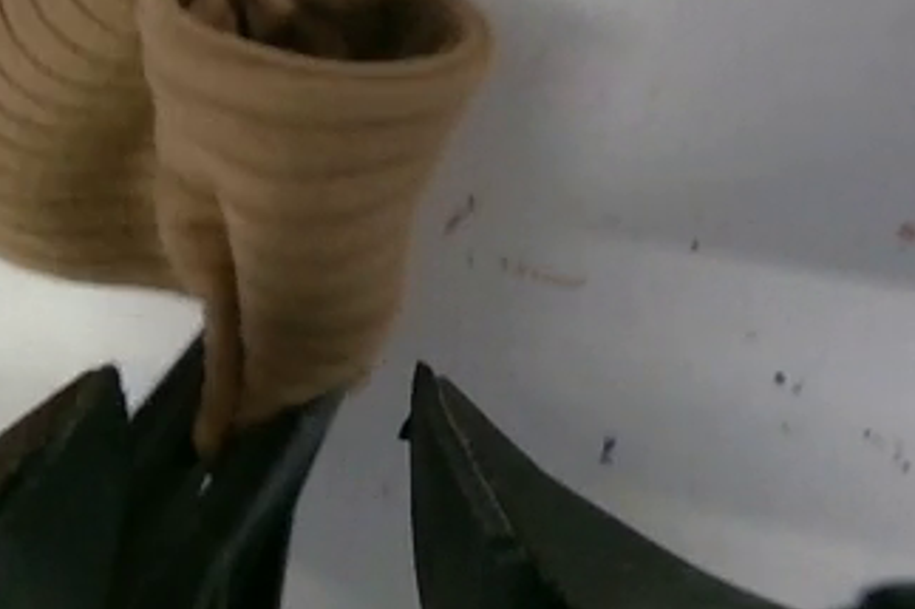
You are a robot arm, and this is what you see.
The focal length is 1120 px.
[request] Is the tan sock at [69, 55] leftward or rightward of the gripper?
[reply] left
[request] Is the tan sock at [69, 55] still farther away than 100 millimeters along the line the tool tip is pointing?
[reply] no
